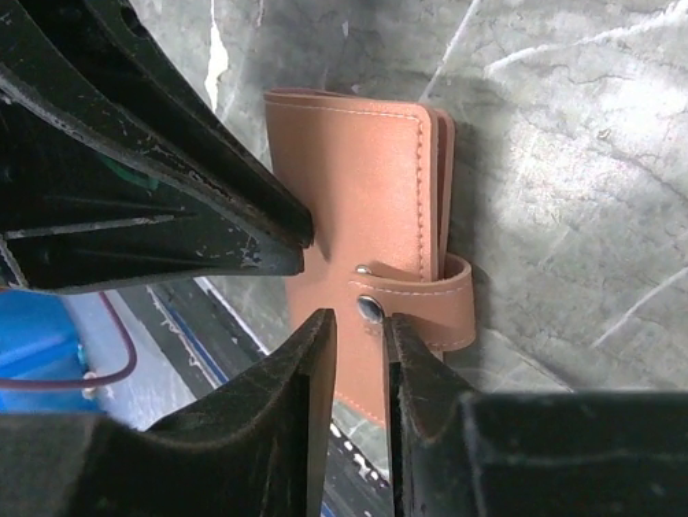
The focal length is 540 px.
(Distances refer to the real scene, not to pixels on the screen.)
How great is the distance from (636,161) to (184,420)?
96 millimetres

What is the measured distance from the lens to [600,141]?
0.110 metres

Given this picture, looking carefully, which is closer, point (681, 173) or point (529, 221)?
point (681, 173)

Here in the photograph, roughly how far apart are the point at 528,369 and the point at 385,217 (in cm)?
5.7

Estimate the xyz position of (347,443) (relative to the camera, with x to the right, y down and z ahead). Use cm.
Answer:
(0.2, 8.2, 23.9)

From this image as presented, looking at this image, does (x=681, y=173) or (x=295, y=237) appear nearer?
(x=681, y=173)

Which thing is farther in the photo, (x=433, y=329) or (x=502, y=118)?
(x=433, y=329)

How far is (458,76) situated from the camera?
13.4 centimetres

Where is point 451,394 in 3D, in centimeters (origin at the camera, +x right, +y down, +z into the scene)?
(1.7, 2.1, 8.4)

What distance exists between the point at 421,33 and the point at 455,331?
0.264 ft

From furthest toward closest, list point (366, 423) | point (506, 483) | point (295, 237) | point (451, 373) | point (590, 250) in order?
point (366, 423) > point (295, 237) > point (590, 250) > point (451, 373) > point (506, 483)

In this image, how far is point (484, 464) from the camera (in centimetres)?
3.1

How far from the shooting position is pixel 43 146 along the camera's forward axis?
14.3 centimetres

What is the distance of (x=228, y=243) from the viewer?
163 mm

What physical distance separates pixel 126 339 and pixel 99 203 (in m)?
0.357

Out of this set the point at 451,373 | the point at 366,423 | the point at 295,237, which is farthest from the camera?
the point at 366,423

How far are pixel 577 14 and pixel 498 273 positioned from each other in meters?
0.066

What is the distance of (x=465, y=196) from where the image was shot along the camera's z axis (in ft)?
0.473

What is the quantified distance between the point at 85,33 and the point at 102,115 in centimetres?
2.9

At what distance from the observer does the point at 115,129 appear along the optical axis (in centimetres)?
13.5

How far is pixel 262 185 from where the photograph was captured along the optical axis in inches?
6.63

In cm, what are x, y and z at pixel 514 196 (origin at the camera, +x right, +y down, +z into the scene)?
(4.3, -1.5, 13.2)

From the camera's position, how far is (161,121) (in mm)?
158
